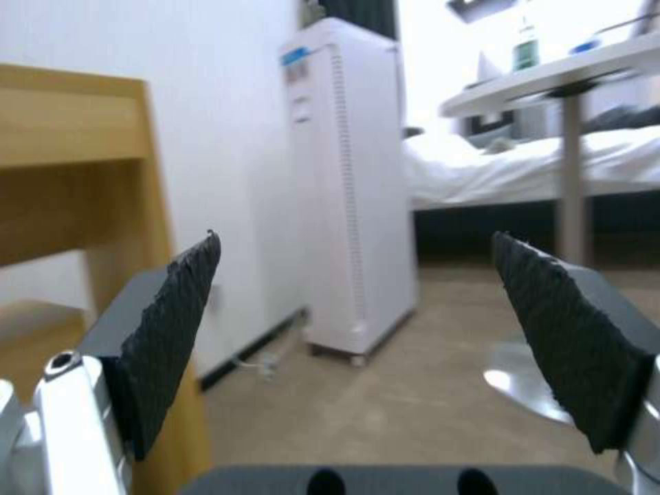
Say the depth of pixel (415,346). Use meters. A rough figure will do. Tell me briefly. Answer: Around 1.4 meters.
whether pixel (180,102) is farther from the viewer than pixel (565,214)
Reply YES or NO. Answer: YES
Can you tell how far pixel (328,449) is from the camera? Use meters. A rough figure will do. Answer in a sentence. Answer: That's 1.0 meters.
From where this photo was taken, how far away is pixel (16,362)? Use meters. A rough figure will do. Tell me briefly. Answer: Around 0.6 meters.
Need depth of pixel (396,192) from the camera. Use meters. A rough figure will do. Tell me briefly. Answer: Maybe 1.5 meters.
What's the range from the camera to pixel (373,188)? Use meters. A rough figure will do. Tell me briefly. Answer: About 1.4 meters.
